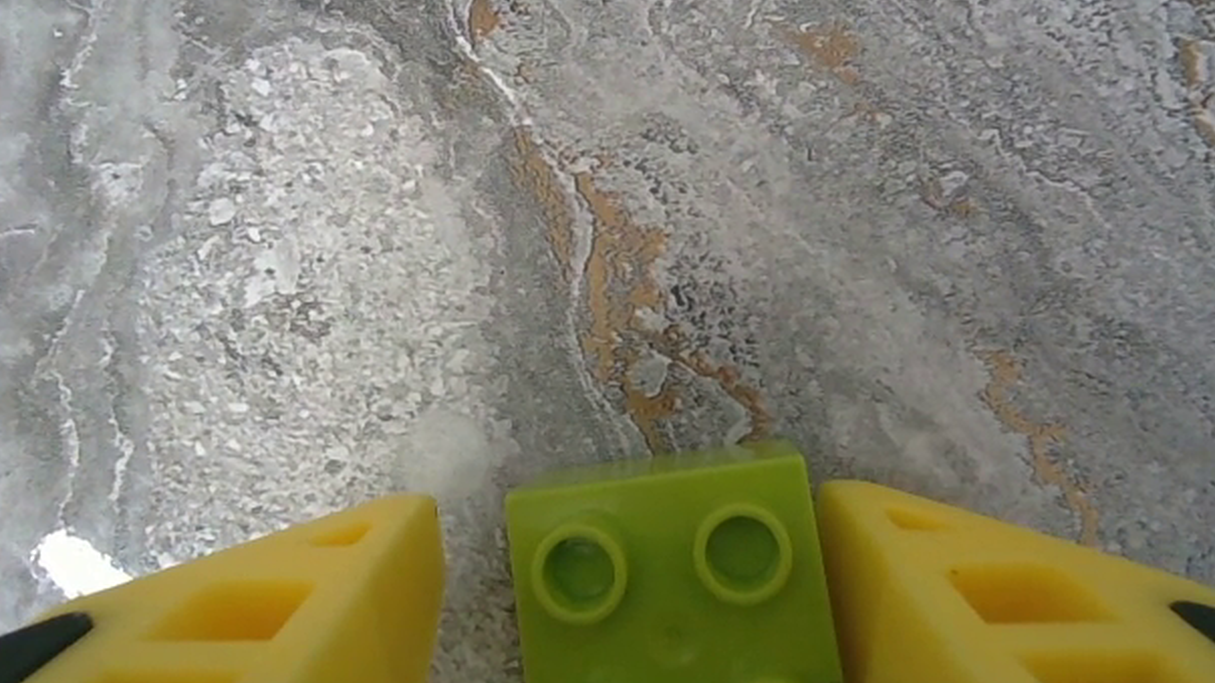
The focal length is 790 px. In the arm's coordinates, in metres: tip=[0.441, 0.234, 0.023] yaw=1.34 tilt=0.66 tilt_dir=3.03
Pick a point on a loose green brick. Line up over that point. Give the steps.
Loose green brick: pixel (671, 579)
Where the gripper would land: (626, 524)
Error right in the image ≈ 0.006 m
Error up in the image ≈ -0.003 m
Image right, in the arm's axes = (cos(yaw), sin(yaw)) = (cos(1.34), sin(1.34)) = (0.229, 0.973)
Image up, in the arm's axes = (-sin(yaw), cos(yaw)) = (-0.973, 0.229)
Move = error right · image right + error up · image up = 0.006 · (0.229, 0.973) + (-0.003) · (-0.973, 0.229) = (0.004, 0.005) m
Goal = tip + move = (0.441, 0.234) + (0.004, 0.005) = (0.445, 0.239) m
Distance to move = √(0.004² + 0.005²) = 0.006 m
Lined up before moving (within 0.02 m)? 0.006 < 0.02, so yes
